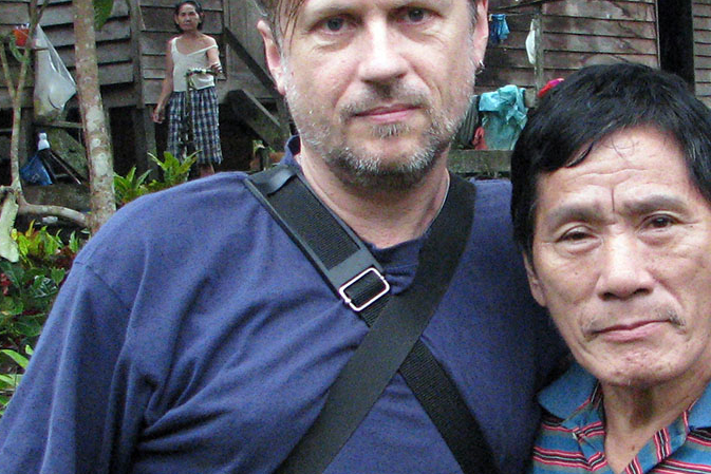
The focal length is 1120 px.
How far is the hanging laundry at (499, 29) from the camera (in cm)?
1366.4
